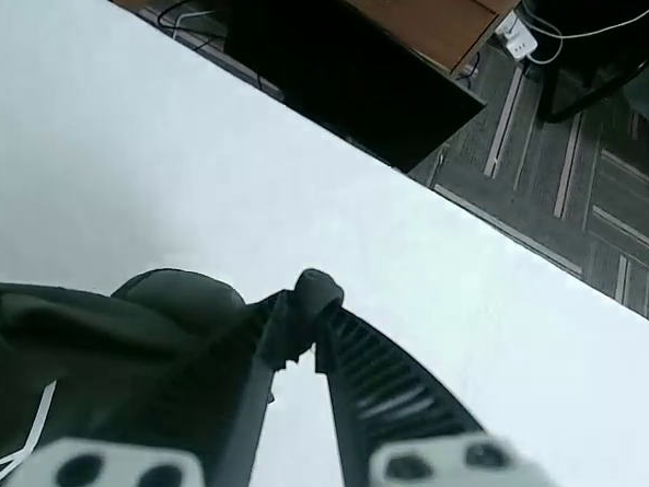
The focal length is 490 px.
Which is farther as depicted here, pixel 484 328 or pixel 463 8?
pixel 463 8

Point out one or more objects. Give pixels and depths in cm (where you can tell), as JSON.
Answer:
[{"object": "wooden cabinet", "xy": [430, 7], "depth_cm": 100.2}, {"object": "dark shirt", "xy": [103, 324]}]

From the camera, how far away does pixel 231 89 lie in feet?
1.140

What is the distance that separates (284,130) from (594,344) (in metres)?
0.271

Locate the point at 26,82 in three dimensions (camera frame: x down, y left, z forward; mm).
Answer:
(-99, 183, 305)

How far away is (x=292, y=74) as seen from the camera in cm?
109.0

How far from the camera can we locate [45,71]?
311 mm

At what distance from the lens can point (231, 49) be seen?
1.129m

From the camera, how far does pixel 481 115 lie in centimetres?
137.7

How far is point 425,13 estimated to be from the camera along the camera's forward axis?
1019 mm

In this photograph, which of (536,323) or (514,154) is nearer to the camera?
(536,323)

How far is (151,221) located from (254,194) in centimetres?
6.6

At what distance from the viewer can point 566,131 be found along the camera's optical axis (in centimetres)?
145.6

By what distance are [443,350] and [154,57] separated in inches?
10.88

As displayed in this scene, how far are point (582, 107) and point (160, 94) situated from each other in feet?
4.417

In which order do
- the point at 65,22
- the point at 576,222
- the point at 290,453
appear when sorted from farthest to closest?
the point at 576,222, the point at 65,22, the point at 290,453

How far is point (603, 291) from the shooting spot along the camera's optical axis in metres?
1.273

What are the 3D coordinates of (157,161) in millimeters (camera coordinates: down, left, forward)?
(-52, 105, 311)
